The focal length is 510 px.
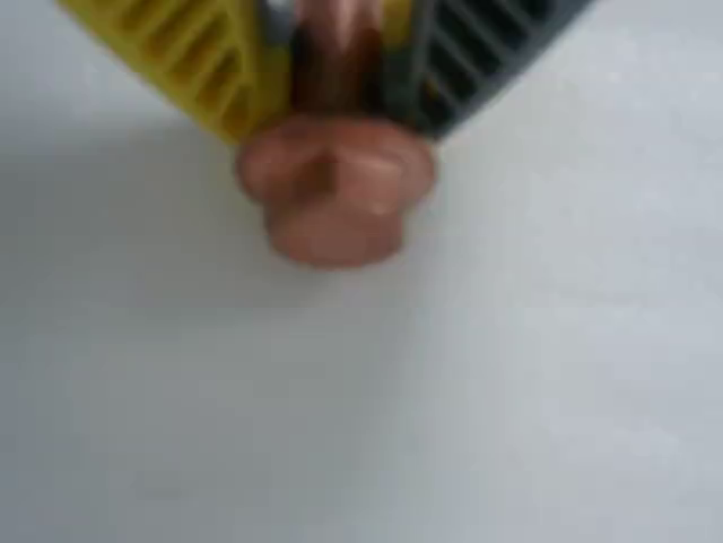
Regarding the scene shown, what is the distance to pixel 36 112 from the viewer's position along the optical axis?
0.121 metres

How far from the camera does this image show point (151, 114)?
0.394 feet

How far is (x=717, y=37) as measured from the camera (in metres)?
0.109

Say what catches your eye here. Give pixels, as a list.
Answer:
- copper-coloured flanged bolt (337, 187)

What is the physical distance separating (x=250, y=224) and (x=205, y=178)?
15 millimetres

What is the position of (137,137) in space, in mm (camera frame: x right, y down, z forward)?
(-50, -30, 122)

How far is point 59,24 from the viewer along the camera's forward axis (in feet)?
0.380

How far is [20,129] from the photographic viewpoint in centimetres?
12.2

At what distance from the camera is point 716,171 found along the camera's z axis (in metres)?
0.116

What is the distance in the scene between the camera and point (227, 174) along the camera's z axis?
0.404 ft

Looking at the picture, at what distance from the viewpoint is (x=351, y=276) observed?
12.8 cm

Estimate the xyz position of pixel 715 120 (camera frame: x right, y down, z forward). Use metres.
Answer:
(0.081, -0.032, 0.114)
